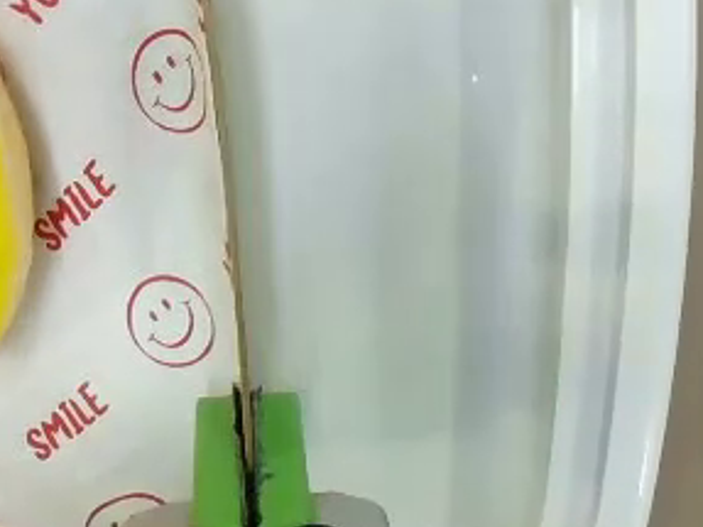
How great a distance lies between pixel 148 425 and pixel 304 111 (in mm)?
65

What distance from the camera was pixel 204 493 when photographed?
121mm

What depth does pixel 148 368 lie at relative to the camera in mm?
159

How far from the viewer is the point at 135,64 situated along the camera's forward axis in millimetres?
142

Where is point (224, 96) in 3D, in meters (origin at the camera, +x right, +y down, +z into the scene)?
(-0.021, -0.028, 0.146)

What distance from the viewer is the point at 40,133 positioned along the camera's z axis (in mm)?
146

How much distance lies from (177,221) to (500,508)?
8.0 centimetres

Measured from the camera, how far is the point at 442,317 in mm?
159

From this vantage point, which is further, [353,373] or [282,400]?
[353,373]

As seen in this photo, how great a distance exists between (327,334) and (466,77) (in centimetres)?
5.2

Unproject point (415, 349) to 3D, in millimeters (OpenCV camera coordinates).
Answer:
(12, 16, 161)

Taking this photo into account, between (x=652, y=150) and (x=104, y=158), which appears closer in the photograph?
(x=652, y=150)

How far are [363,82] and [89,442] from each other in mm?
86

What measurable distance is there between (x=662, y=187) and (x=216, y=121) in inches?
2.84

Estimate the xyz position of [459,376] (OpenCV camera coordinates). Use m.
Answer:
(0.020, 0.021, 0.162)

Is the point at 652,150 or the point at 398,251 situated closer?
the point at 652,150

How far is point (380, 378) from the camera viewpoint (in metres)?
0.164

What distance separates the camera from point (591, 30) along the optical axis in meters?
0.123

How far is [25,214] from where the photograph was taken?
137 millimetres

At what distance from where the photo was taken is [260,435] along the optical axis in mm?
135

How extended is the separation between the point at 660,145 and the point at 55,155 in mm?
99
